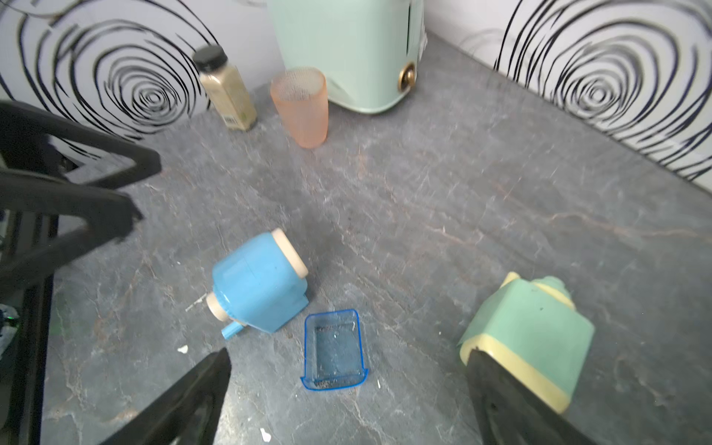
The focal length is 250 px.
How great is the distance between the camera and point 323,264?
284mm

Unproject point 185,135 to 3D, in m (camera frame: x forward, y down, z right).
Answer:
(0.427, -0.138, -0.280)

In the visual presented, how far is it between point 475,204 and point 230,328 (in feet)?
0.98

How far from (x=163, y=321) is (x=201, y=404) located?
0.25 meters

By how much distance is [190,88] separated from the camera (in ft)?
1.59

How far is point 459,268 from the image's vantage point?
26.5 centimetres

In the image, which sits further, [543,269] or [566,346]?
[543,269]

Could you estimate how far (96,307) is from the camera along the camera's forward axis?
288 mm

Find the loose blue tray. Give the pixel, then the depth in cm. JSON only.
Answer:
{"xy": [333, 349], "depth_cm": 24.0}

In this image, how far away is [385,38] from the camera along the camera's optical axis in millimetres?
303

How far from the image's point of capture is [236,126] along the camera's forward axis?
40.9cm

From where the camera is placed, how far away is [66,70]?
0.39m

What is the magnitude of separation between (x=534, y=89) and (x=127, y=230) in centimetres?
55.4

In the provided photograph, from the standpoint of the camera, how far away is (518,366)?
15.2 cm

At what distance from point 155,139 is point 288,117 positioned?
0.27 m

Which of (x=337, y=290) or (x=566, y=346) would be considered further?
(x=337, y=290)

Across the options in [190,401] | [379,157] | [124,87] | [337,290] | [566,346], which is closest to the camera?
[190,401]

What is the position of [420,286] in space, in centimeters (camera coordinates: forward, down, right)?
(26.1, 6.3, 7.6)
